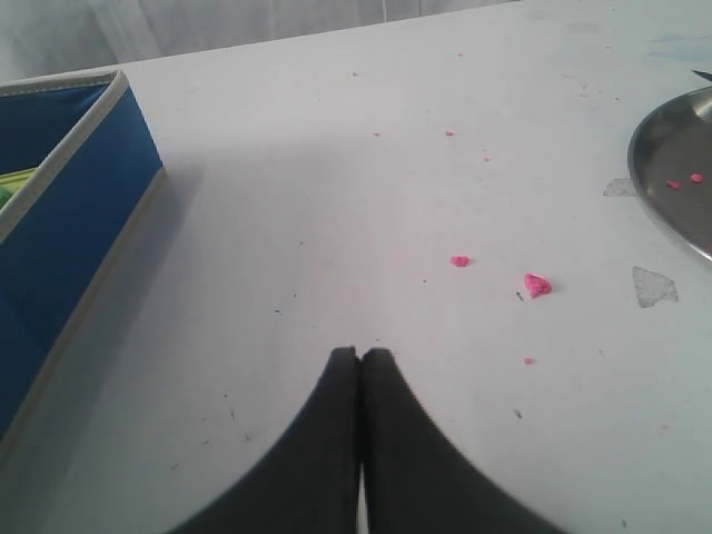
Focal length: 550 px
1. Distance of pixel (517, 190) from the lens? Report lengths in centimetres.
approximately 39.1 cm
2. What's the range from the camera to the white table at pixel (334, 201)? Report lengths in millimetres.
approximately 405 mm
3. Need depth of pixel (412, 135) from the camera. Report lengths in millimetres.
approximately 466 mm
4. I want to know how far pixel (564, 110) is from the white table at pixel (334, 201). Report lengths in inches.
approximately 8.6 in
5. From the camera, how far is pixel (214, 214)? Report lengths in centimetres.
approximately 41.0 cm
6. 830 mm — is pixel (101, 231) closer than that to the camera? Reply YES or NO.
YES
